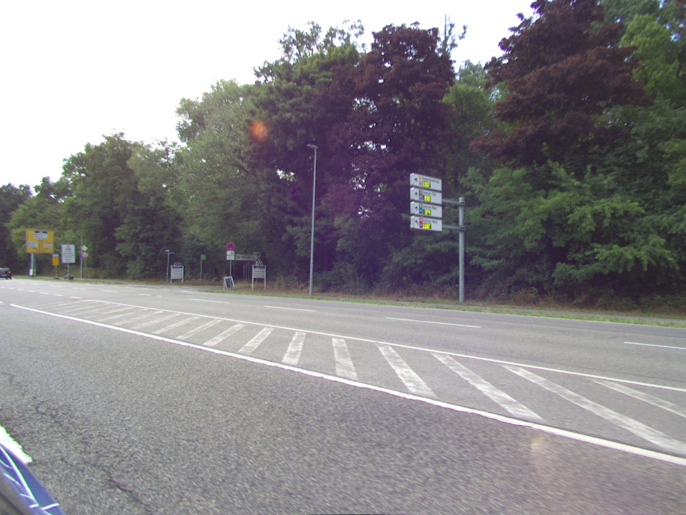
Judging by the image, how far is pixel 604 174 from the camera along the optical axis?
55.8 ft

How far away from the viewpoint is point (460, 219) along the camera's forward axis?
64.1 ft

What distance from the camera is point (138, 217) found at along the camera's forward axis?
45.5 meters

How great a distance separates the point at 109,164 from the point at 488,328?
159 feet

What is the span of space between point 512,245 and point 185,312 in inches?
522

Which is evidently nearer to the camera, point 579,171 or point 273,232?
point 579,171

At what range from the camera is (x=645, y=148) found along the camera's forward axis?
15.3 meters

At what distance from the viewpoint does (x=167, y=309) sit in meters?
16.2

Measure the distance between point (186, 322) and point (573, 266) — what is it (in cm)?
1347

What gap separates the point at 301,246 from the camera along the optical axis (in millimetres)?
26138

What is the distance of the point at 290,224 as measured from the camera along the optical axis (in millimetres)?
28170

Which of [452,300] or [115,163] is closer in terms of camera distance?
[452,300]

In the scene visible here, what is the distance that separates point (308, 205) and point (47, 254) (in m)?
50.1

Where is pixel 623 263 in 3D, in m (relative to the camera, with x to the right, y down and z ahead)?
(9.93, 0.20, 14.88)

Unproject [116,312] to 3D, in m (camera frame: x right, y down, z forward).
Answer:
(-7.91, 1.87, 15.20)

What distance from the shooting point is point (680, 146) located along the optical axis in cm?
1424

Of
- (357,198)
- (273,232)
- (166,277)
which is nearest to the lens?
(357,198)

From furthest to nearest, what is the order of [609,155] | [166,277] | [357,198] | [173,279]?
[166,277] → [173,279] → [357,198] → [609,155]

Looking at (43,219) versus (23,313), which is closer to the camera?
(23,313)

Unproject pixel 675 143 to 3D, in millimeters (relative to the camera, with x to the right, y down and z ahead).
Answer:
(11324, -3750, 14256)

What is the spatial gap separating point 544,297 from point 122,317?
52.3 ft

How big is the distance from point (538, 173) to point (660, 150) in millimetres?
4204

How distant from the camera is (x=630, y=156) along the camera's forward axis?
1683cm
